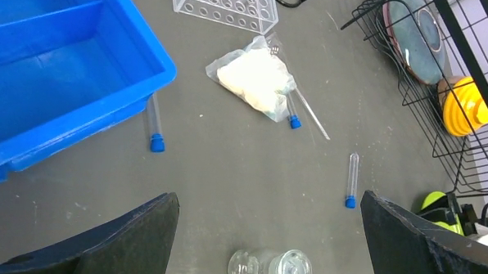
Operator: Without moving the gripper, would the blue cap at (157, 145) need to be moved left to get in line with it? Write 1 for yes and 0 for no.
Robot: 0
Operator: Toward the blue bin at (84, 61), does the blue cap at (157, 145) need to move up or down in the image?
Robot: Up
Operator: Would moving the gripper to the right take it away from the blue bin at (84, 61)? Write 1 for yes and 0 for no.
Robot: 1
